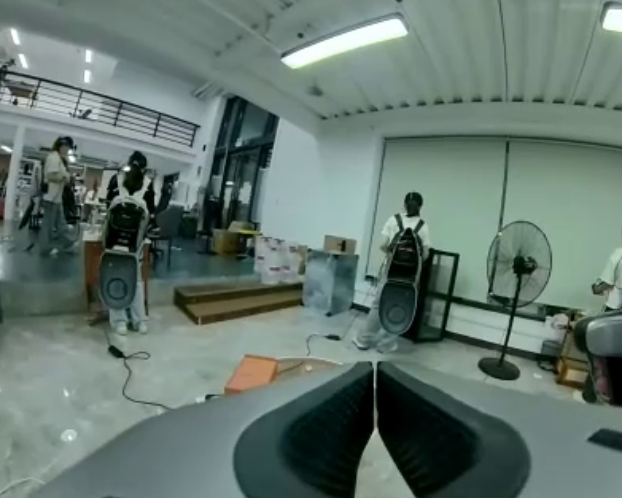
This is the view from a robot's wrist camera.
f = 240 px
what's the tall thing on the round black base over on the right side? a pedestal fan
what is distance of the spot at (471, 126) to the camera
Use a full sentence. Relative to the camera, the spot at (471, 126) sits at a depth of 2.26 m.
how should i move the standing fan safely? hold it by the pole and keep it upright, with your fingers clear of the blades.
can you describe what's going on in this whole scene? it's a big indoor workspace with a shiny floor, a white ceiling with bright lights and a railed upper level at the back left. a few people are standing around, and two of them have their backs to the camera and are wearing dark backpack-like gear. there are also boxes, cables and a low wooden step around the room, with dark gripper jaws in the foreground.
Who is nearer to the camera, the orange box @ (252, 374) or the spot at (517, 241)? Use a full sentence. The nearer to the camera, of the orange box @ (252, 374) and the spot at (517, 241), is the orange box @ (252, 374).
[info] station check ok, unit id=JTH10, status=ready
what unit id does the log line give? JTH10
Range to the spot at (380, 341)? Use a full sentence. The range from the camera to the spot at (380, 341) is 2.19 m.
